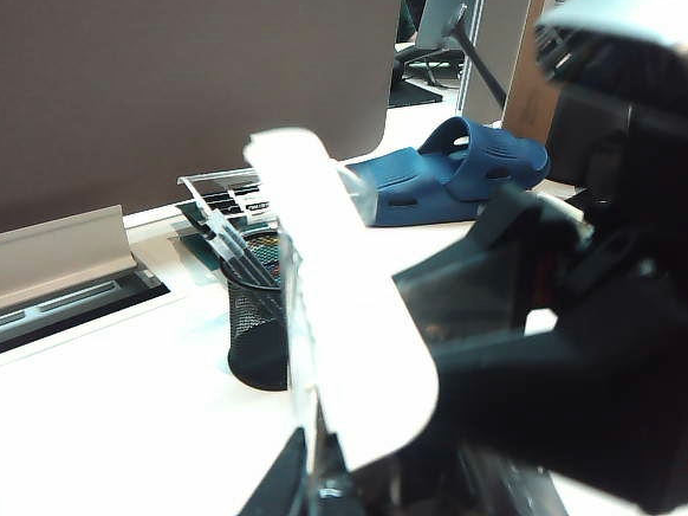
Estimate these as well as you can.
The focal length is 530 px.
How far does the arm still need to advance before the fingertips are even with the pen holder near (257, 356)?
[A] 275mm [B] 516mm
[A]

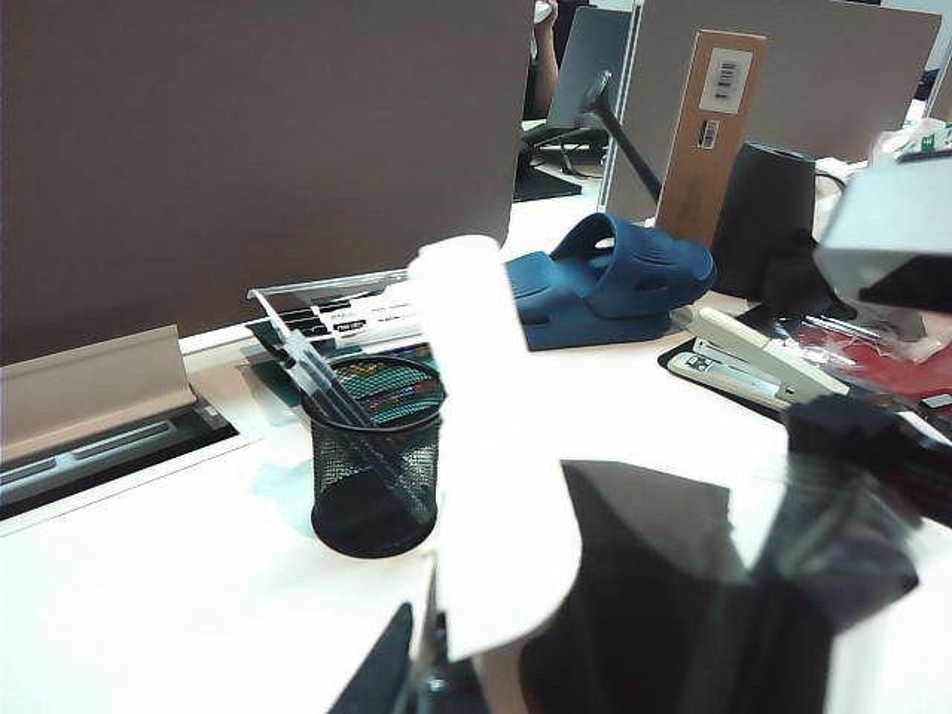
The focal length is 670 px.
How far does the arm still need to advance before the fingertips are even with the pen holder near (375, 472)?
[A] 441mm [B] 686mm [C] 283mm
[C]

